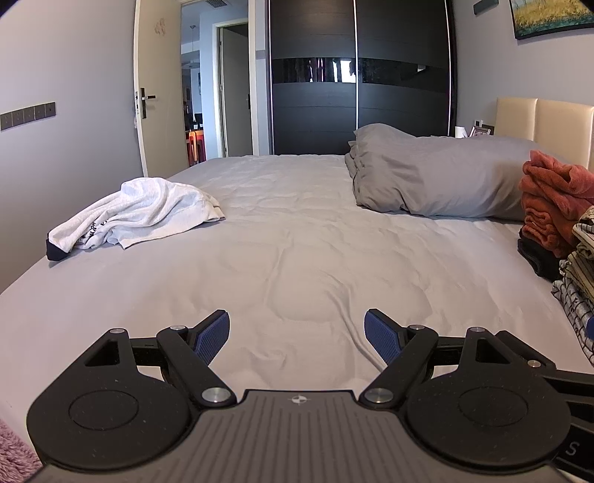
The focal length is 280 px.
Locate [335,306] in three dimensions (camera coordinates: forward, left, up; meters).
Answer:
(0.397, -0.051, -0.084)

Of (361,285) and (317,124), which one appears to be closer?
(361,285)

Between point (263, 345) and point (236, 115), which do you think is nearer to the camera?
point (263, 345)

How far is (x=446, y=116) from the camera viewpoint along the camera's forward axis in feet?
6.893

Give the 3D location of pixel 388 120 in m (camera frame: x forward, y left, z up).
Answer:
(2.223, -0.788, 1.159)

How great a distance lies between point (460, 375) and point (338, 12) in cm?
277.2

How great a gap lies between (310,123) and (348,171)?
140.6cm

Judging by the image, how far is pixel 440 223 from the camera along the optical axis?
668 mm

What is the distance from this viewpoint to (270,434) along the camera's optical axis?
0.156 feet

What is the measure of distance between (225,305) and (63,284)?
0.396 meters

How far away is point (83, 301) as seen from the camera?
386mm

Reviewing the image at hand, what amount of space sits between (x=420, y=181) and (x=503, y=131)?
4.031ft

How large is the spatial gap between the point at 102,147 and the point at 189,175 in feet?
2.951

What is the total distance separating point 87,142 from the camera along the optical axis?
1270 millimetres

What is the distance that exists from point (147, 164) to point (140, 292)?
1918mm

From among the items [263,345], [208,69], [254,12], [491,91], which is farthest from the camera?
[208,69]

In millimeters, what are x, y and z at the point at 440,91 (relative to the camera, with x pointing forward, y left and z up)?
(2010, -1284, 1443)

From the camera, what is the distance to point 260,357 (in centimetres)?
31.2

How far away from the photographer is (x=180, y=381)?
6.7 centimetres

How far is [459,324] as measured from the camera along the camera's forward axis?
1.133ft

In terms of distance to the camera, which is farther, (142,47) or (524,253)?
(142,47)

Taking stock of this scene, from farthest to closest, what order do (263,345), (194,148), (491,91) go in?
(194,148)
(491,91)
(263,345)

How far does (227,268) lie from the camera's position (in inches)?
19.37
